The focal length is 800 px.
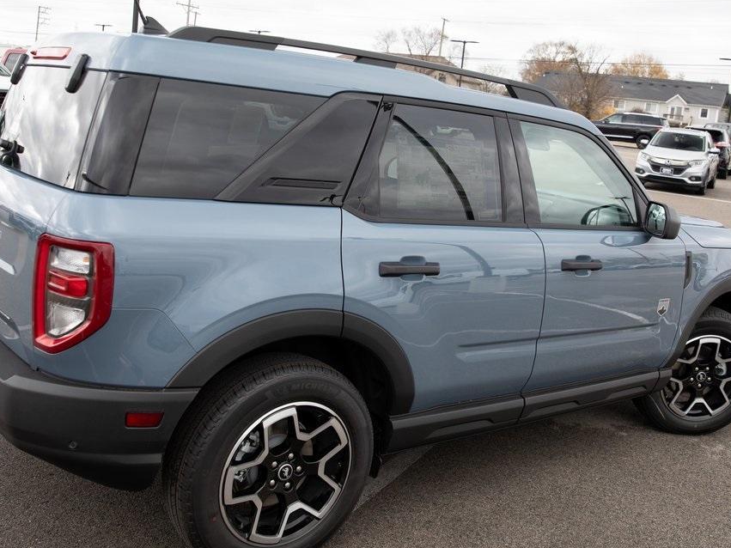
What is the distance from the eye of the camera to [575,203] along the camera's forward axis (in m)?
3.65

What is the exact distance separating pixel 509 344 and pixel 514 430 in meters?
1.18

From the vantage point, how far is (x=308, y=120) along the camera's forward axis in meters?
2.80

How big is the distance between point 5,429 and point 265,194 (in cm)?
111

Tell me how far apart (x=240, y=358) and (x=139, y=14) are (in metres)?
1.47

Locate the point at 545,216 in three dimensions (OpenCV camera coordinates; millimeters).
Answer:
(786, -253, 3493)

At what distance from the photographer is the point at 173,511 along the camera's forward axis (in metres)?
2.63

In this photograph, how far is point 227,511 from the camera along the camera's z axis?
2694mm

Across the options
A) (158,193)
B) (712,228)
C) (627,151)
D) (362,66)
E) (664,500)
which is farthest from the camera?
(627,151)

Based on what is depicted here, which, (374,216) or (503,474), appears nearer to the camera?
(374,216)

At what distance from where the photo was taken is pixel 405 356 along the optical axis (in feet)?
9.81

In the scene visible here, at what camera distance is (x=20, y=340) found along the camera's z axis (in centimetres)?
254

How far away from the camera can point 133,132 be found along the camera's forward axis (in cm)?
246

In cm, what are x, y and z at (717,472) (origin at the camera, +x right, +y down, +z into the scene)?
(175, 99, 399)

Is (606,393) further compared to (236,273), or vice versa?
(606,393)

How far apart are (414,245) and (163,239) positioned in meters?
0.95

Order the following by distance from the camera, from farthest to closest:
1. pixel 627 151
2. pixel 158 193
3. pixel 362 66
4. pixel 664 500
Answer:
pixel 627 151
pixel 664 500
pixel 362 66
pixel 158 193

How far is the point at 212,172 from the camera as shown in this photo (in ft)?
8.50

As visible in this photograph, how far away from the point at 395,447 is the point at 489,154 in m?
1.26

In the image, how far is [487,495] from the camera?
355cm

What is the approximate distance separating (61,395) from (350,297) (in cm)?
99

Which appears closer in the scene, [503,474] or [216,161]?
[216,161]

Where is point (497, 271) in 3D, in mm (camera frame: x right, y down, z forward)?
(526, -8, 3187)
